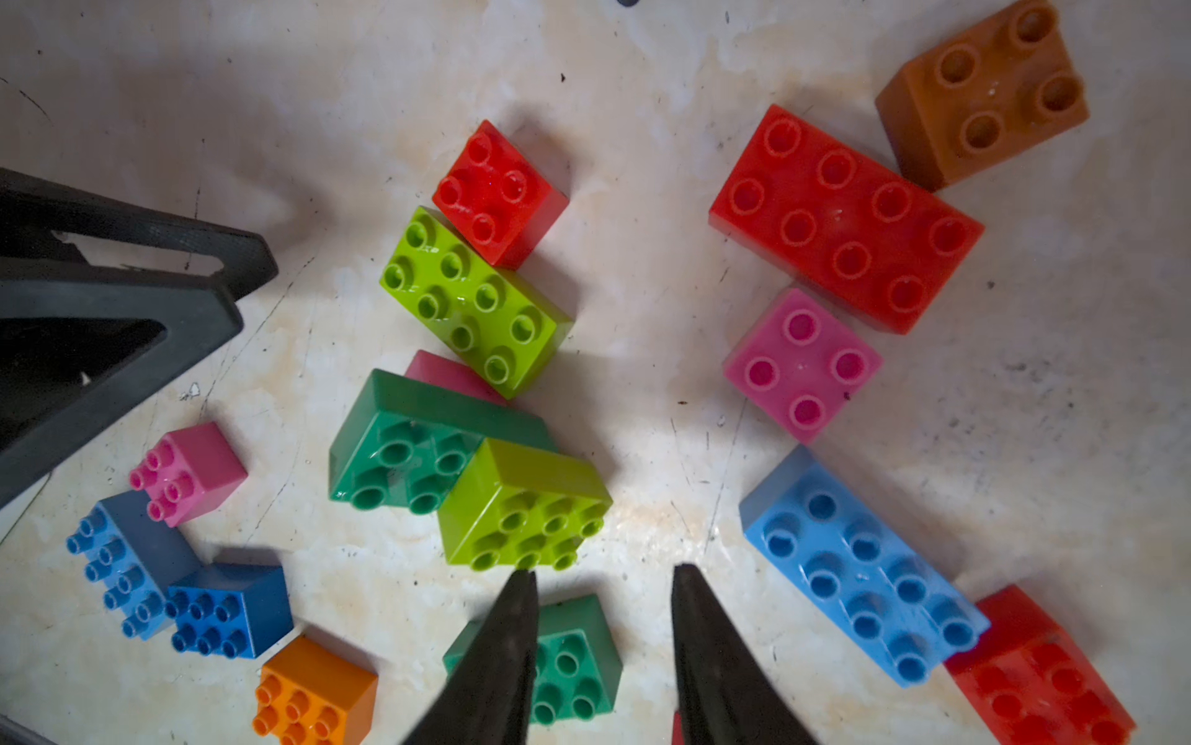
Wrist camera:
Once the image is turned upside down by a half-turn rotation, is the lime brick @ (481,308) on the left or right of the small glossy red block @ (853,228)? right
If a text caption were centered exactly between the small glossy red block @ (853,228) and the lime brick @ (481,308), on which side of the caption would the small glossy red block @ (853,228) be: left or right? right
If detections are sorted by top-left-origin y in ascending order, which comes first, the lime brick @ (481,308) or the long green block @ (415,428)? the lime brick
